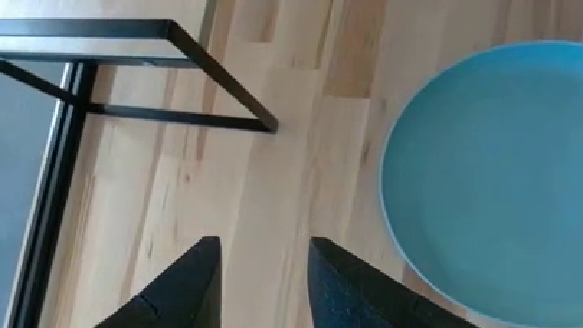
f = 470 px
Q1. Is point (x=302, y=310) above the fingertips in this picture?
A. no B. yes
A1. A. no

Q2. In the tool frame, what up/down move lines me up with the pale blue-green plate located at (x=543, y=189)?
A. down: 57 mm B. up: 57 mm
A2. A. down: 57 mm

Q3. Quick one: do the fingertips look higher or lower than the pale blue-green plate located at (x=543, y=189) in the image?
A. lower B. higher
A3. A. lower

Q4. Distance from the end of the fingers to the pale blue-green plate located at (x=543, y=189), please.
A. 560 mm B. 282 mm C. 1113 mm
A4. B. 282 mm

